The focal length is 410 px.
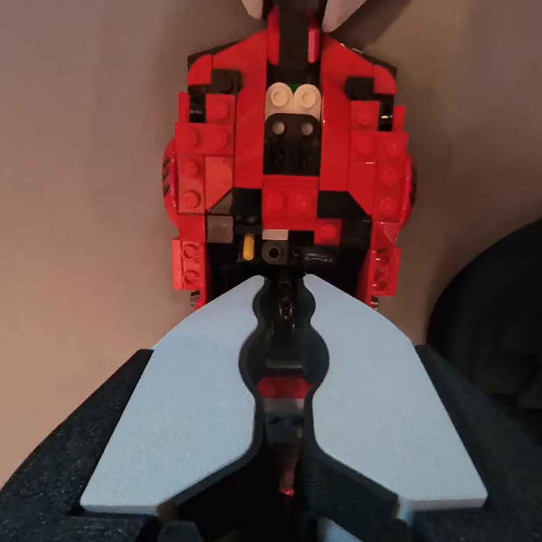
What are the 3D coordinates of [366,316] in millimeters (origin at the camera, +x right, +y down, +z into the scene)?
(25, 13, 104)

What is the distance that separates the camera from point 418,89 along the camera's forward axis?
0.450ft

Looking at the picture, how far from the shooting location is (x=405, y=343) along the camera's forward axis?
94 millimetres

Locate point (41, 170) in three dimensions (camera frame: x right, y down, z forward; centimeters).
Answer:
(-7.5, -3.2, 14.4)

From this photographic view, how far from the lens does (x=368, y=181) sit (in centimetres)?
12.1

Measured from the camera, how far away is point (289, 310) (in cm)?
13.4

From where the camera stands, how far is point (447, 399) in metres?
0.077

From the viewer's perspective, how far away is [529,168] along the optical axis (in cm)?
14.1

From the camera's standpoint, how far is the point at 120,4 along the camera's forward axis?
134 mm

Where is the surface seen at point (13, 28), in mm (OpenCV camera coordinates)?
(-77, -72, 136)

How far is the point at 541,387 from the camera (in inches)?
5.33

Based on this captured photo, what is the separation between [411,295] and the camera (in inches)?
5.92
